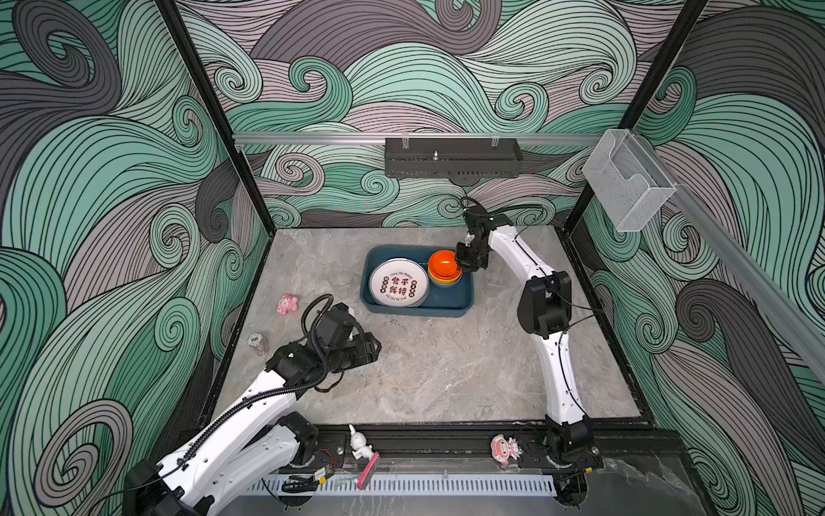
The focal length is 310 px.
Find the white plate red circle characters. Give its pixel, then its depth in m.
(400, 282), 1.044 m
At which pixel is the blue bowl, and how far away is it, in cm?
(436, 283), 103.0 cm
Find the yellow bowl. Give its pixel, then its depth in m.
(440, 282), 1.030 m
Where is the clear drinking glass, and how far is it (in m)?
(341, 279), 1.053 m
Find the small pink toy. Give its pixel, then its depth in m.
(288, 302), 0.985 m
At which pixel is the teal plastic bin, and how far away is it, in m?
(395, 279), 1.057 m
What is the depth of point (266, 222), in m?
1.23
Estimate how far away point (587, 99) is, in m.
0.91
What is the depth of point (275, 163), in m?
1.07
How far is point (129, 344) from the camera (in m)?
0.64
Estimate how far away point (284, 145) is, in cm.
102.5
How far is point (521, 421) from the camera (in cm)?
81.4
